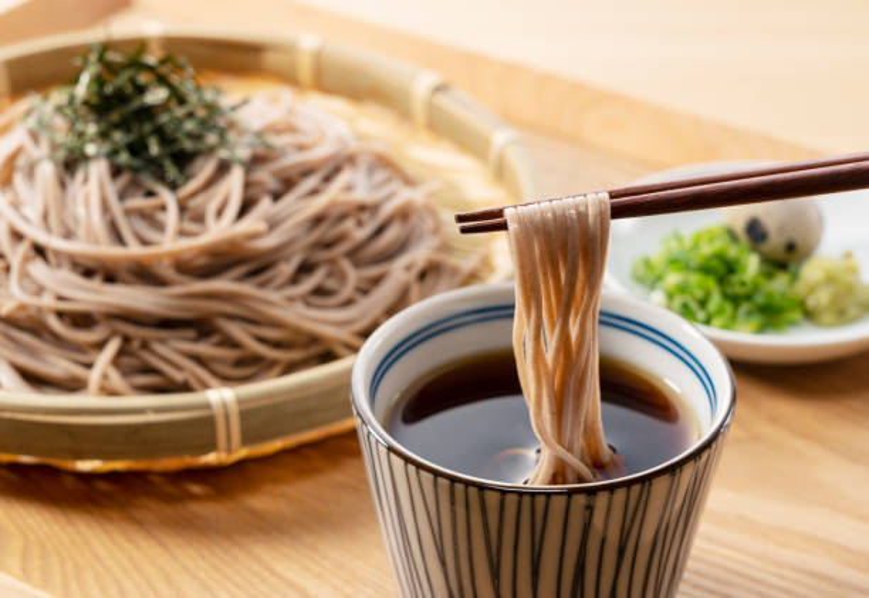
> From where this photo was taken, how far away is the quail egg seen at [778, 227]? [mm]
483mm
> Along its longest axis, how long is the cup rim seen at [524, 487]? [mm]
76mm
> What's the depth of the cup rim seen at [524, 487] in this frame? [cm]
29.3cm
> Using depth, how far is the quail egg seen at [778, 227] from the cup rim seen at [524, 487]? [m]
0.219m
